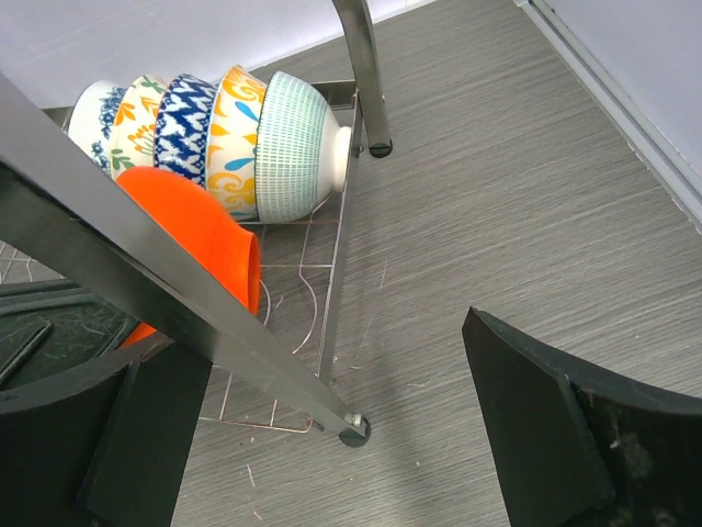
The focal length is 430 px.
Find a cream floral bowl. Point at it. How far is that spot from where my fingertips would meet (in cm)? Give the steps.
Where the fingertips would meet: pixel (338, 320), depth ≈ 14.9 cm
Cream floral bowl: pixel (135, 121), depth ≈ 30.3 cm
Ahead = object depth - fingertip depth = 30.3 - 14.9 = 15.4 cm
Right of the fingertips ≈ -14.7 cm
Down from the fingertips ≈ -12.2 cm
Distance = √(ahead² + right² + down²) = √(15.4² + (-14.7)² + (-12.2)²) = 24.5 cm
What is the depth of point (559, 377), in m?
0.09
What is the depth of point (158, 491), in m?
0.11
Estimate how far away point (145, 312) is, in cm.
9.6
